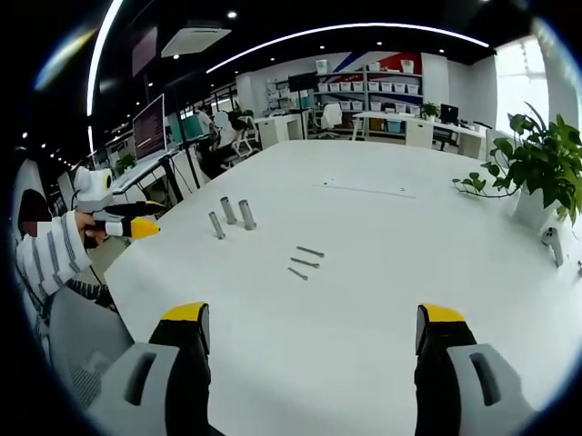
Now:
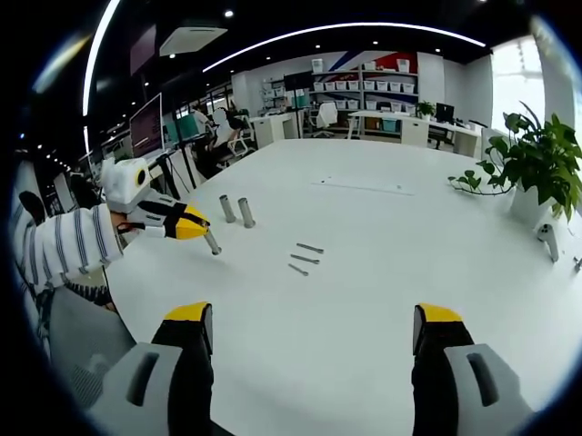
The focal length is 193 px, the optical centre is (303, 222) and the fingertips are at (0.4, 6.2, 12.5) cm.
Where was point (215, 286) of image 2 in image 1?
[215, 288]
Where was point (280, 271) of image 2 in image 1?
[280, 274]
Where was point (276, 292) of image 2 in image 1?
[276, 295]
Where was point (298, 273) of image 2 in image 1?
[298, 277]
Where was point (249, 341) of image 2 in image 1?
[247, 343]
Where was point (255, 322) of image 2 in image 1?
[254, 325]
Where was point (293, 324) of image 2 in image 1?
[291, 328]
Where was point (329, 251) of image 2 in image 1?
[330, 254]
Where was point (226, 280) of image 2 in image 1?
[227, 281]
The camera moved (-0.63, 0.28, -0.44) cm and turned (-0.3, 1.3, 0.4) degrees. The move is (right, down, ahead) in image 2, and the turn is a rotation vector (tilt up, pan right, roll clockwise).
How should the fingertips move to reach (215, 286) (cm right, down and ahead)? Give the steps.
Match in image 1: (215, 288)
Lens distortion: too large to triangulate
Estimated depth ≈ 28.2 cm
Right of the camera ≈ -14.4 cm
Down from the camera ≈ 10.6 cm
Offset = (right, down, depth) - fingertips = (-14.4, 10.6, 28.2) - (0.4, 6.2, 12.5) = (-14.8, 4.4, 15.7) cm
Would the fingertips close on that exact spot? no
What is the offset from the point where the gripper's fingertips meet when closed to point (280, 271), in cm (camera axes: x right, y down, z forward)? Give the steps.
Match in image 1: (280, 274)
Lens distortion: small
With the camera's turn undone = (280, 274) rotated by (0.3, -1.3, -0.4) degrees = (276, 273)
Parallax in x = 276 - 280 = -4 px, too small to triangulate
Estimated depth ≈ 30.1 cm
Right of the camera ≈ -3.7 cm
Down from the camera ≈ 7.8 cm
Offset = (right, down, depth) - fingertips = (-3.7, 7.8, 30.1) - (0.4, 6.2, 12.5) = (-4.1, 1.6, 17.6) cm
Would the fingertips close on that exact spot? no
